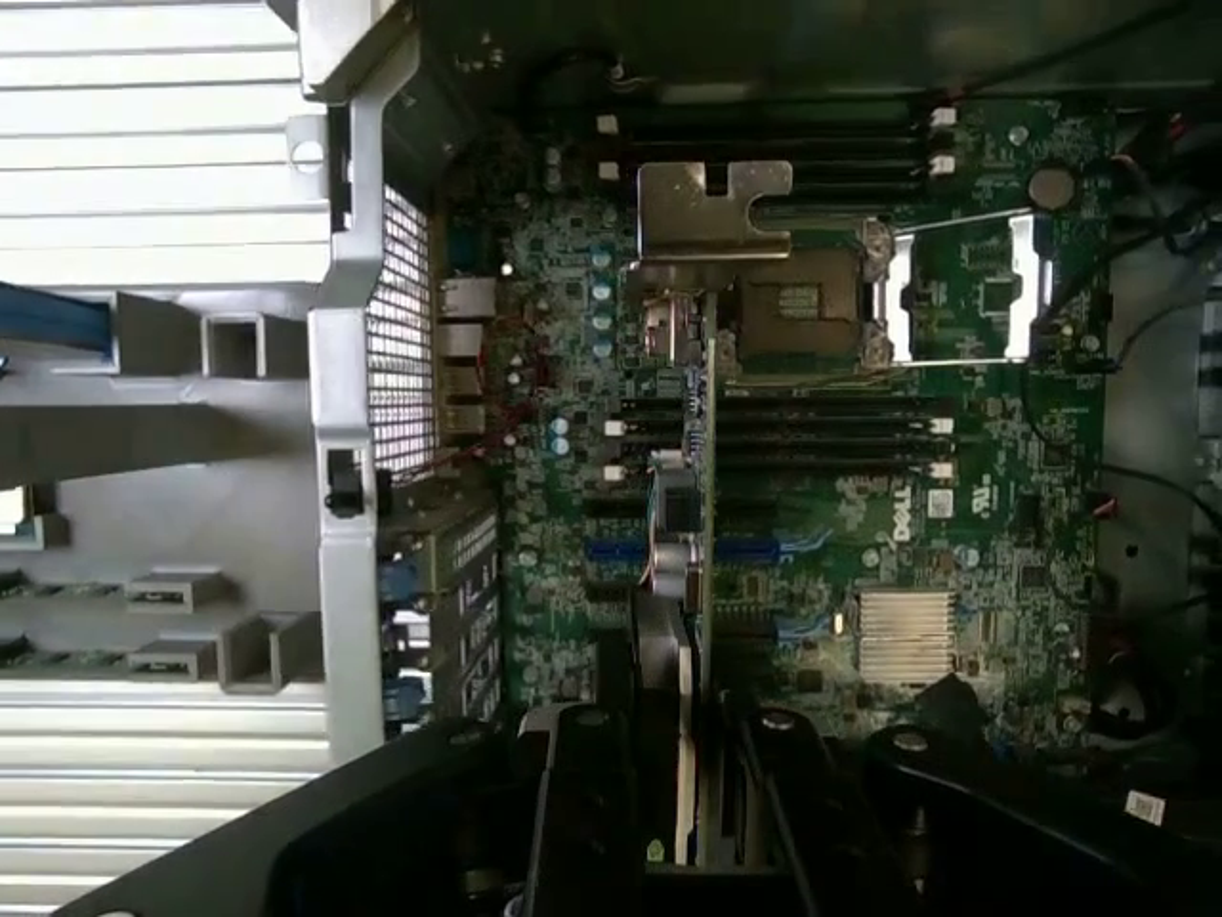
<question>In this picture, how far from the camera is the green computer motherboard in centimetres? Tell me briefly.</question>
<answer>Close to 35 centimeters.</answer>
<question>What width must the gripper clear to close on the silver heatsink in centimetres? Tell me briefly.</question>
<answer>About 4 centimeters.</answer>
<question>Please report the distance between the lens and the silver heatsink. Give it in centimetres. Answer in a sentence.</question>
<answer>It's roughly 35 centimeters from the lens.</answer>
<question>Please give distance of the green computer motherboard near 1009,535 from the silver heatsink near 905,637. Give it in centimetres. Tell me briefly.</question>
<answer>About 7 centimeters, straight-line.</answer>
